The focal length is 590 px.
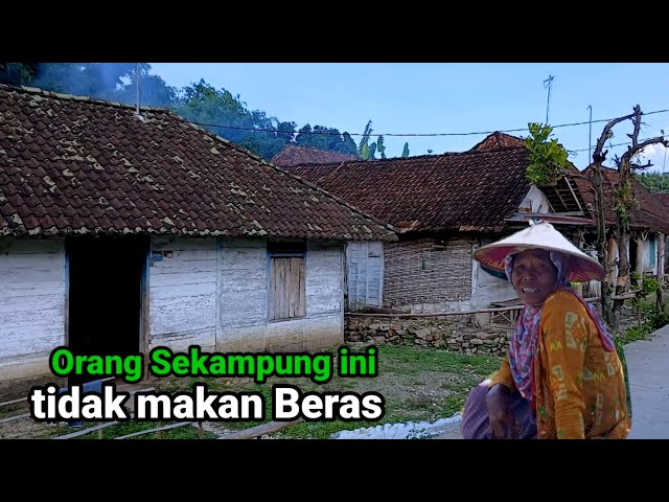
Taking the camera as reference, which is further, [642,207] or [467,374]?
[642,207]

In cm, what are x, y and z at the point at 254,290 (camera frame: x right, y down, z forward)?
(-98, 48, 729)

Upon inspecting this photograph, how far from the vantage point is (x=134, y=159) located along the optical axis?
23.1 ft

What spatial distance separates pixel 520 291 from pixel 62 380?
4718 millimetres

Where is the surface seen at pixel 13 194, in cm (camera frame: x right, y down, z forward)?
(-295, -52, 545)

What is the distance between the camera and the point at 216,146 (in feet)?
28.4

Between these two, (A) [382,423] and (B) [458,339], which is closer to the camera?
(A) [382,423]

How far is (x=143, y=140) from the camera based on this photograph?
7.53m

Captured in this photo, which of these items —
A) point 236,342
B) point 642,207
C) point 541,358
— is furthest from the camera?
point 642,207

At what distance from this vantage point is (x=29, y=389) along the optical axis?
542cm

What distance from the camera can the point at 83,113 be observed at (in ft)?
24.1

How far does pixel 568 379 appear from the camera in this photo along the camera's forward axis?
2461mm

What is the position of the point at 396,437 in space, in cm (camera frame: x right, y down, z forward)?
(47, 141, 448)

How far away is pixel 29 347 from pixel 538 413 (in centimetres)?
461

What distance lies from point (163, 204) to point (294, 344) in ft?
8.24

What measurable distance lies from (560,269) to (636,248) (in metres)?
15.6

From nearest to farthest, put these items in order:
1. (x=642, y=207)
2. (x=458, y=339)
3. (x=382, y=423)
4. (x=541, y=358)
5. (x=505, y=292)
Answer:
(x=541, y=358), (x=382, y=423), (x=458, y=339), (x=505, y=292), (x=642, y=207)

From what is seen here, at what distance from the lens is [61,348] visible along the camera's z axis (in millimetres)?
5570

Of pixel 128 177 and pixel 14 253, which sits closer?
pixel 14 253

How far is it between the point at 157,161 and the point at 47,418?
152 inches

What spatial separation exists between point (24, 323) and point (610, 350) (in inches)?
193

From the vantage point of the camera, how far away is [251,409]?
4.79 meters

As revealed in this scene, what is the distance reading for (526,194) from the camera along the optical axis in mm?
10258
